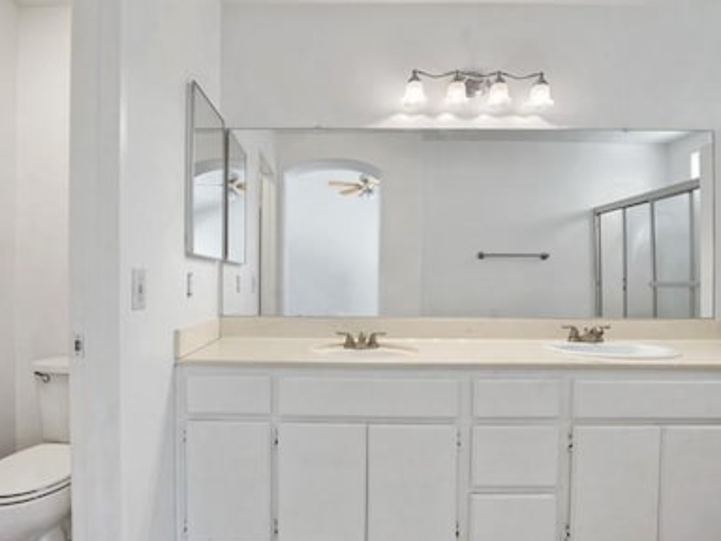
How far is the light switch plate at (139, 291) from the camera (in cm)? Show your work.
Edge pixels: (138, 268), (138, 310)
Physical size: about 12.2 cm
Size in the image = 310 - 268 = 42 px
Focal length: about 510 px
Distance from the camera = focal length * physical size / size in the image = 510 * 12.2 / 42 = 148.1 cm
